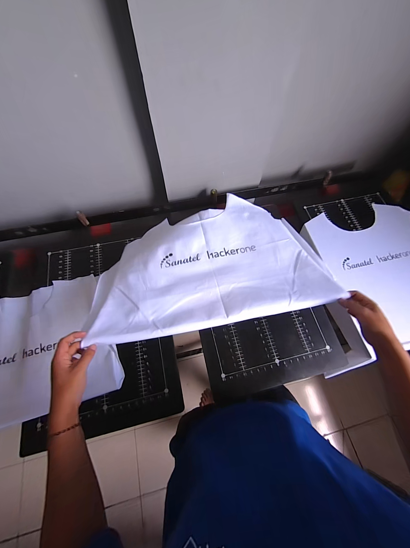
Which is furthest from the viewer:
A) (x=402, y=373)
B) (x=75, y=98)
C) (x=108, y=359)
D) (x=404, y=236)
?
(x=404, y=236)

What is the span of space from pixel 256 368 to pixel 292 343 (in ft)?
0.447

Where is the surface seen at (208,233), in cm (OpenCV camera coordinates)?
(1.2, -12.2, 64.4)

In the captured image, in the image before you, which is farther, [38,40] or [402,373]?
[38,40]

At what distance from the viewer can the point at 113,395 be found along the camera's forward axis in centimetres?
55.6

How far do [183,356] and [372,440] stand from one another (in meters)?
1.212

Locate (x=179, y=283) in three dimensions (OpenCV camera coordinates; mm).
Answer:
(-66, 24, 562)

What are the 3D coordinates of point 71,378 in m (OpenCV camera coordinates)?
(-0.246, 0.192, 0.393)

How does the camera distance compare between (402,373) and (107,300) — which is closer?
(402,373)

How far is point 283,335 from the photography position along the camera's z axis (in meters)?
0.629

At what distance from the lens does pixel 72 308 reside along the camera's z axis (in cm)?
65.8

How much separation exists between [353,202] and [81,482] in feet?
3.888

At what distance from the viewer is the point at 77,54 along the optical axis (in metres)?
0.607

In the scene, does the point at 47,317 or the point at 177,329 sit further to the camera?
the point at 47,317

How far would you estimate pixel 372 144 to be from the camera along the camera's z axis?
1.113 metres

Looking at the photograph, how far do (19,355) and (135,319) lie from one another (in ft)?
1.393

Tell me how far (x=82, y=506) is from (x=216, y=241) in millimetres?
605

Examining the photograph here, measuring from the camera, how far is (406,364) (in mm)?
393

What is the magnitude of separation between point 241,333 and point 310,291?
233 millimetres

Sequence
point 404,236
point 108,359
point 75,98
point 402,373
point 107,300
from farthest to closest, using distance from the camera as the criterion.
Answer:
1. point 404,236
2. point 75,98
3. point 108,359
4. point 107,300
5. point 402,373

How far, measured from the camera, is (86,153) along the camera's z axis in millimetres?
797

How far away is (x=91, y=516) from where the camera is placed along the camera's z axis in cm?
34.8

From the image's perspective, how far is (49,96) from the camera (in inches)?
26.01
